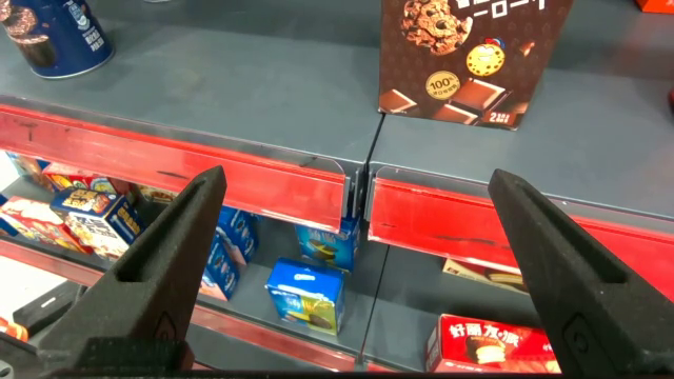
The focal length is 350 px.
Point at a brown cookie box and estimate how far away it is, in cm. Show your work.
Position in the image: (469, 53)
Edges: (380, 61), (544, 64)
Size in pixels = √((544 - 380)² + (64 - 61)²) = 164 px
Physical size ≈ 9.2 cm
Depth = focal length × physical size / size in pixels = 350 × 9.2 / 164 = 19.6 cm
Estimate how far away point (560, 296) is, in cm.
8.5
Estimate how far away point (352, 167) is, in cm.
21.6
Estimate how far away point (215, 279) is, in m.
0.490
